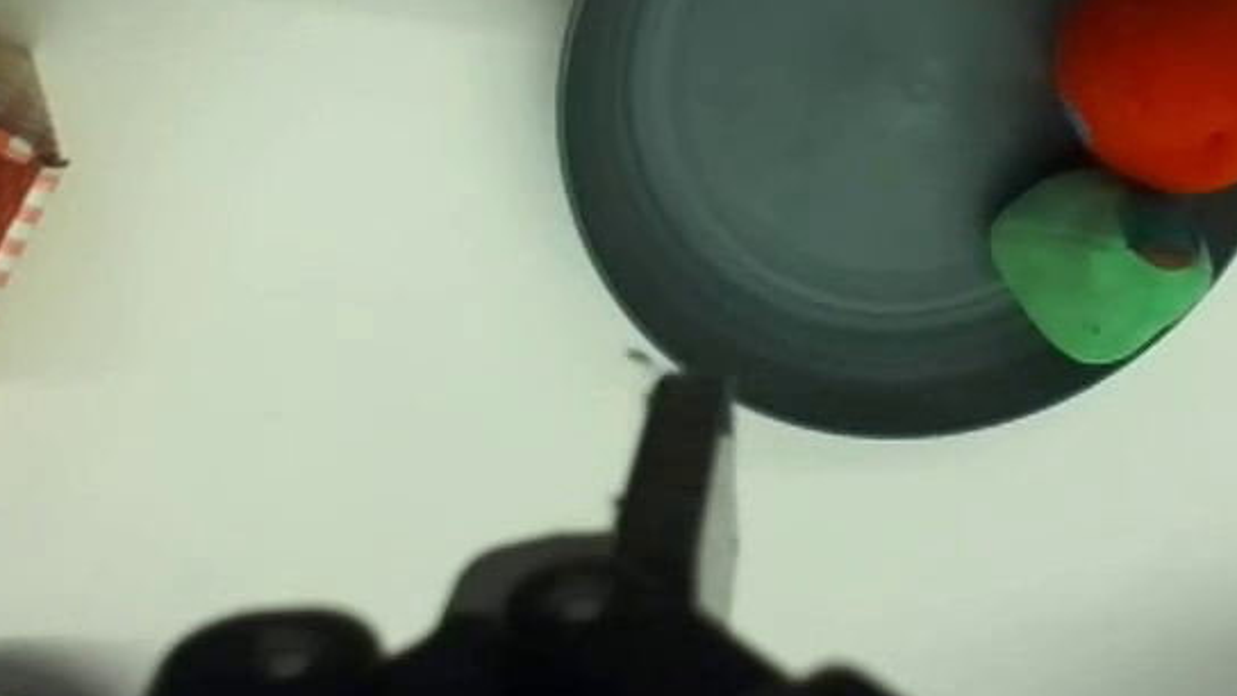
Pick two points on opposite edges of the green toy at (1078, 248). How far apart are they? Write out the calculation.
Physical span ~ 6.7 cm
Edges: (1023, 193), (1165, 335)
Span in pixels = sqrt((1165 - 1023)**2 + (335 - 193)**2) = 201 px
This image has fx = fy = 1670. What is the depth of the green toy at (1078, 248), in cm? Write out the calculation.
Depth = focal length * physical span / span in pixels = 1670 * 6.7 / 201 = 55.7 cm
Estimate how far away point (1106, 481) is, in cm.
66.4
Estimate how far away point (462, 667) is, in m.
0.114
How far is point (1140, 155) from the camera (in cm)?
52.7
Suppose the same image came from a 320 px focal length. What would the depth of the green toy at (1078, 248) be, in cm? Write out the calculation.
Depth = focal length * physical span / span in pixels = 320 * 6.7 / 201 = 10.7 cm
